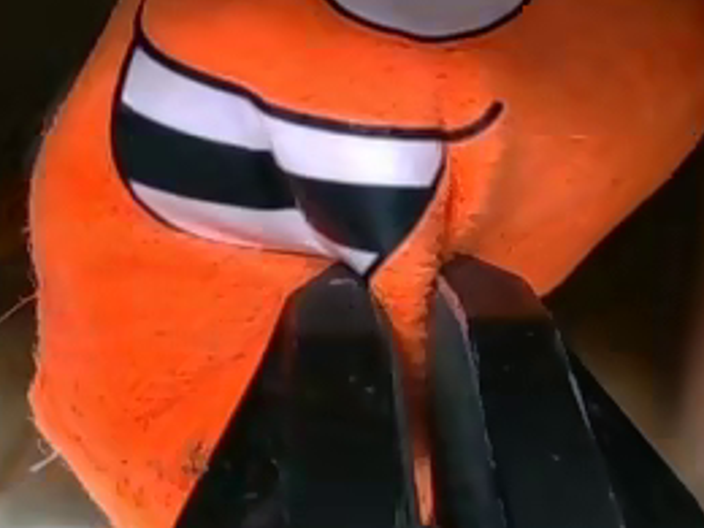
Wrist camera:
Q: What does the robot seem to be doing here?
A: Gripping a soft item
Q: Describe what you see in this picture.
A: Two black gripper fingers are pinching a fuzzy orange item printed with a cartoon mouth in black and white.
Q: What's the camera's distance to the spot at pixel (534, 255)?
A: The spot at pixel (534, 255) sits about 0.111 meters away.
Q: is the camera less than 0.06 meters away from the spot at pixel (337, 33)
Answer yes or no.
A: No
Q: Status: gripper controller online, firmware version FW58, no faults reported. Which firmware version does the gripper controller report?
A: FW58
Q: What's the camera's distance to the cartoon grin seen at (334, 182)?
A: Depth: 0.101 meters.
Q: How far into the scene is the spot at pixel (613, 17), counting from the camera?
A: Depth: 0.111 meters.
